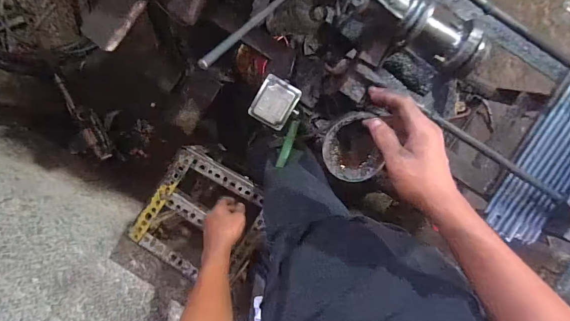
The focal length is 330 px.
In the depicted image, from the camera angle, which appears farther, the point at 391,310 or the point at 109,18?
the point at 109,18

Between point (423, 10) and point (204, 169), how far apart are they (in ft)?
1.687

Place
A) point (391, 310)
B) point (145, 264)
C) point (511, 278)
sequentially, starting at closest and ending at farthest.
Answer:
point (511, 278), point (391, 310), point (145, 264)

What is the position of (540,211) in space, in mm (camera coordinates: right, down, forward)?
(485, 96, 629)

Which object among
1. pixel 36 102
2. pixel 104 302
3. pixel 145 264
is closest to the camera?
pixel 104 302

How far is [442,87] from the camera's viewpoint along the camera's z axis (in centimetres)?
105.0

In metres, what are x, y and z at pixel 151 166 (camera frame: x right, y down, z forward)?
(-0.521, 0.019, 1.297)

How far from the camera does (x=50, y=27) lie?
4.051ft

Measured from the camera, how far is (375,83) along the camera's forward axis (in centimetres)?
55.9

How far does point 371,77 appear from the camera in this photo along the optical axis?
22.02 inches

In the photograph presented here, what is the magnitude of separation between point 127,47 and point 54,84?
12.46 inches

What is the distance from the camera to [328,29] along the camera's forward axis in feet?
2.293

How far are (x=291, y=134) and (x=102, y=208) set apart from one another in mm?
739

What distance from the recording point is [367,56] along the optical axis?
560 mm

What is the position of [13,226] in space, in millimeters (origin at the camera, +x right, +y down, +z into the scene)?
(-621, 150, 771)

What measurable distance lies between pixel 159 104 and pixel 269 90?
2.627 ft

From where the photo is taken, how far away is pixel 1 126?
112.6 cm

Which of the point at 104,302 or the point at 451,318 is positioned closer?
the point at 451,318

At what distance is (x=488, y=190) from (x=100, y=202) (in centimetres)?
108.9

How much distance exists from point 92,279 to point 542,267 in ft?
4.058

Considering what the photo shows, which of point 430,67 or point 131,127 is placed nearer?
point 430,67

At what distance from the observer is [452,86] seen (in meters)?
1.044

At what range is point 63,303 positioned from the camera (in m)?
0.666
